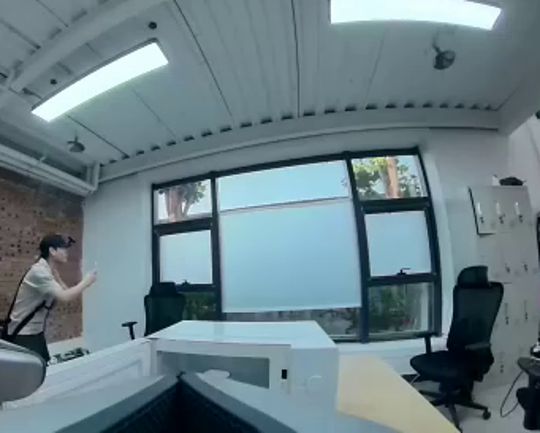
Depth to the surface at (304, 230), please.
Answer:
9.4 feet.
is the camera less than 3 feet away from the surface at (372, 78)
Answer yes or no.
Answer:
No.
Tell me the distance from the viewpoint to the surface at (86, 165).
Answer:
9.0 feet.
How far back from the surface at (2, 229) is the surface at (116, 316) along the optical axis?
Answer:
3.2 feet.
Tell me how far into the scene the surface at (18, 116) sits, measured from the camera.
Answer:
5.0 feet.
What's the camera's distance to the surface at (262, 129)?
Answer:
9.2 feet.
